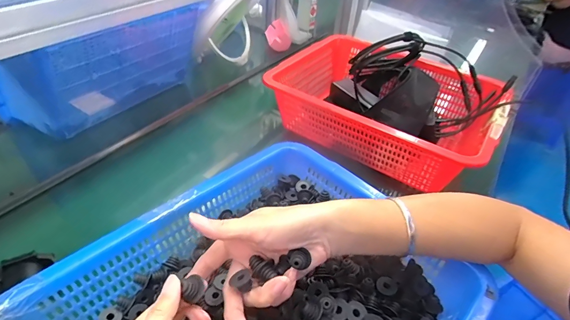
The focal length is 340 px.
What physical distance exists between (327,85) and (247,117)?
0.334 meters

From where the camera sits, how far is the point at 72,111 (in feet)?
1.974

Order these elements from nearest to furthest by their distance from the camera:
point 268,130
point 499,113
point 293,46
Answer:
point 499,113, point 293,46, point 268,130

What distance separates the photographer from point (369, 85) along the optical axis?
0.827 m

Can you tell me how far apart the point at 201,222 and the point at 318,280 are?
0.146 m

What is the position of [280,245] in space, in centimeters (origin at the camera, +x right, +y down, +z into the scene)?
(-0.3, 7.2, 28.1)

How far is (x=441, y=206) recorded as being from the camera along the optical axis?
1.053 ft

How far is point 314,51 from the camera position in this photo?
2.386ft

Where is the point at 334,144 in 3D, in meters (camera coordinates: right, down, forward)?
(0.092, -0.028, 0.627)

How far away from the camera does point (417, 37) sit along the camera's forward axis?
62.1cm

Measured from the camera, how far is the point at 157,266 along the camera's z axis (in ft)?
1.239

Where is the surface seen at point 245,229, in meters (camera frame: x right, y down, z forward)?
(-0.032, 0.057, 0.277)

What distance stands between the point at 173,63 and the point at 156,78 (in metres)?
0.049

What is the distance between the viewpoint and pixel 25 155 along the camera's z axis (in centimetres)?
67.1

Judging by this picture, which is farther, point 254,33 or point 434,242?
point 254,33

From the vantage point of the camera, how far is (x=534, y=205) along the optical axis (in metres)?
2.128

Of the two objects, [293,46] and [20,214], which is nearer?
[20,214]

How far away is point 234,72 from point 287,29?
0.695 feet

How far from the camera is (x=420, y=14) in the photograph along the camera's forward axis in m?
1.588

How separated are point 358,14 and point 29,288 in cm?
92.9

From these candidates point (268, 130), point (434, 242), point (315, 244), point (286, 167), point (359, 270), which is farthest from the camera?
point (268, 130)

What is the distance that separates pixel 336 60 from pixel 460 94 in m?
0.280

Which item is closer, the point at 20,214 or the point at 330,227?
the point at 330,227
